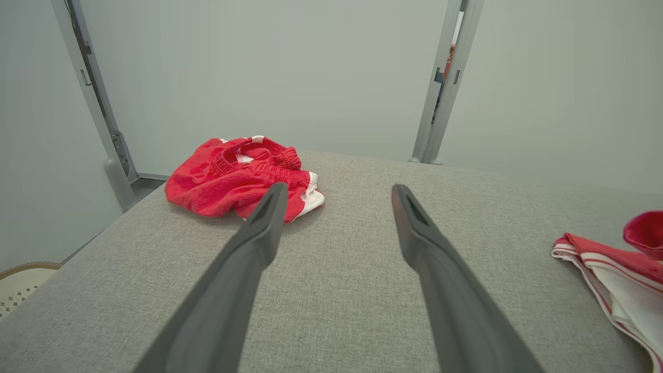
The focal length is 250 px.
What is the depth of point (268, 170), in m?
0.293
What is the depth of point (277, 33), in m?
0.637
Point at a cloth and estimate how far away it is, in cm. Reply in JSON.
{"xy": [235, 182], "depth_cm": 27.7}
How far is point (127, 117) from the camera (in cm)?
78.7
